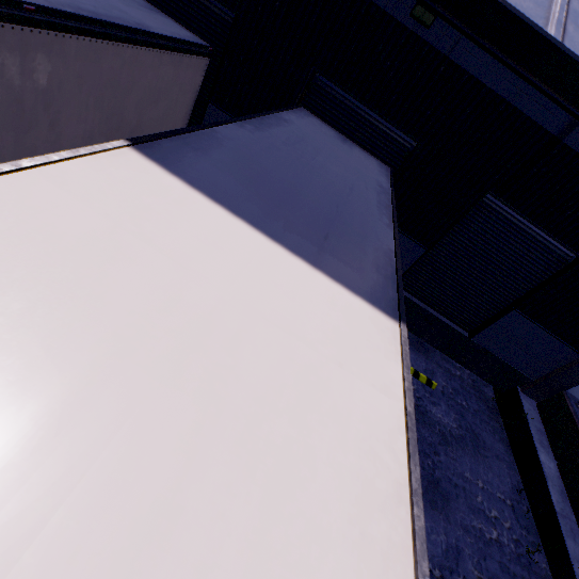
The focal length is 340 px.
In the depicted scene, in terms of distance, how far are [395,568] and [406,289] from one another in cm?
982

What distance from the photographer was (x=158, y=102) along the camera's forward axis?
23.4 ft

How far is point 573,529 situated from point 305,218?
10.1 metres

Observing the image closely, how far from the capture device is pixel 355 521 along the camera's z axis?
140 centimetres

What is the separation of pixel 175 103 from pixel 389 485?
8.58 metres

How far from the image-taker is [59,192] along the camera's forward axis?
1887 mm

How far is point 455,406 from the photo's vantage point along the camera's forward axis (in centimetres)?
1009

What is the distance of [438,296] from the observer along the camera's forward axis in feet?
34.2

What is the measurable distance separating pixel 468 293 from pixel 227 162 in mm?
8963

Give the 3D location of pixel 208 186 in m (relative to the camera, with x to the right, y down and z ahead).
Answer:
(-0.69, -0.87, 2.88)

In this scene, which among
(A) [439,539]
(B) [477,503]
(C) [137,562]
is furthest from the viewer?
(B) [477,503]

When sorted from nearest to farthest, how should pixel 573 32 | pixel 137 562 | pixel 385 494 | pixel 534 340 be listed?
pixel 137 562
pixel 385 494
pixel 573 32
pixel 534 340

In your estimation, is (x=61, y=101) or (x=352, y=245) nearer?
(x=352, y=245)

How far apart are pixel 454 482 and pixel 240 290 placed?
840cm

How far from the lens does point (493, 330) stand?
1031cm

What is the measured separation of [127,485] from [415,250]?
9.59 metres

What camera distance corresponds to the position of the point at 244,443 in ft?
4.57

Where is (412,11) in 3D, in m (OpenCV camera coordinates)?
(2.37, -5.41, 6.86)

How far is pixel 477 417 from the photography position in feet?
33.7

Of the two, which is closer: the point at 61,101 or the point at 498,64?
the point at 61,101

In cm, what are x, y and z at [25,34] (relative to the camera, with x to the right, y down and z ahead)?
(-304, -292, 390)

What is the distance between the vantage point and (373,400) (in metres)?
2.01

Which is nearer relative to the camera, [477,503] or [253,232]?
[253,232]
